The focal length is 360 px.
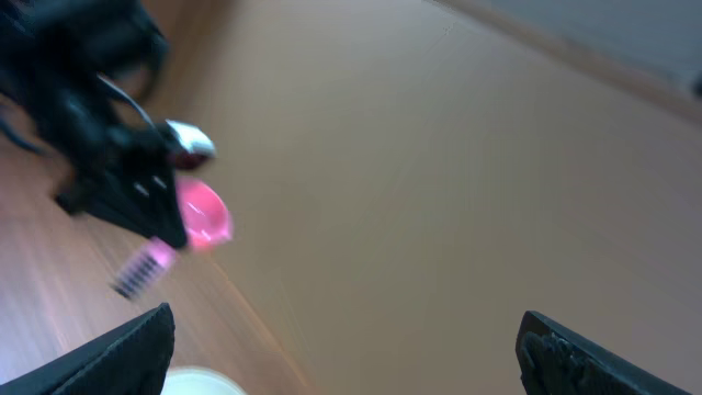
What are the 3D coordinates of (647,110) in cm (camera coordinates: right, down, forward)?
(41.4, -12.0, 48.5)

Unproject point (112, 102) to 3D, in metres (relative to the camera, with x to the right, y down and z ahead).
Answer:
(-0.201, -0.081, 0.302)

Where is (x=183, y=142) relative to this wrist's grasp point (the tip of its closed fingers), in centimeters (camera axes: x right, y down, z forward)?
(-15.0, -8.5, 23.1)

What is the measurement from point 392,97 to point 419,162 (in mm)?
145

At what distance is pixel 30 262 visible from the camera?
22.96 inches

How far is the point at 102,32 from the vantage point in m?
0.284

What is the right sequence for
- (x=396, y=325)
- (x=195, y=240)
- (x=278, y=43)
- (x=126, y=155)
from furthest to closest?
(x=278, y=43) → (x=396, y=325) → (x=195, y=240) → (x=126, y=155)

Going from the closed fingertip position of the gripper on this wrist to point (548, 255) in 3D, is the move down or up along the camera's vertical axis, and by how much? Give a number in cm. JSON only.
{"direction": "down", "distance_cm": 5.3}

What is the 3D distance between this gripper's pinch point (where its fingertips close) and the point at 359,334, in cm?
62.8

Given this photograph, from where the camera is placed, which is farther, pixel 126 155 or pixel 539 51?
pixel 539 51

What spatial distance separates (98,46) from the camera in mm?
284

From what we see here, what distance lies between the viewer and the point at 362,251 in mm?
693

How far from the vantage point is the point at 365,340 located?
0.671 m

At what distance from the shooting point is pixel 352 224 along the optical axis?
2.324 ft

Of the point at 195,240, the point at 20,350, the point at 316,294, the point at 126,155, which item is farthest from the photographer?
the point at 316,294

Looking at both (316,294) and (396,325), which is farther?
(316,294)

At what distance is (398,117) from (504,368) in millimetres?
460

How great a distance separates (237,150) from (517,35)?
0.659 m

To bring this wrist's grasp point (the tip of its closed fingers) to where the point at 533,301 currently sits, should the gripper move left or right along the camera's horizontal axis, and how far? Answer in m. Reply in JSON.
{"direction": "right", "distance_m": 0.283}

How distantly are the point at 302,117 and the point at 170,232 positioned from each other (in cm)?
53.8

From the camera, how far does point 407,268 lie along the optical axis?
2.108 ft

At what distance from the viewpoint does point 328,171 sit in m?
0.750

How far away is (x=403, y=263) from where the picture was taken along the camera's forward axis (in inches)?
25.51

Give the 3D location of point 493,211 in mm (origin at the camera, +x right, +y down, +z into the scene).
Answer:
(237, 23, 578)

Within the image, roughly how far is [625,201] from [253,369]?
676mm

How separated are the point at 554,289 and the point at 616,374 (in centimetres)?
54.0

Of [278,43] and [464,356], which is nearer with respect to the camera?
[464,356]
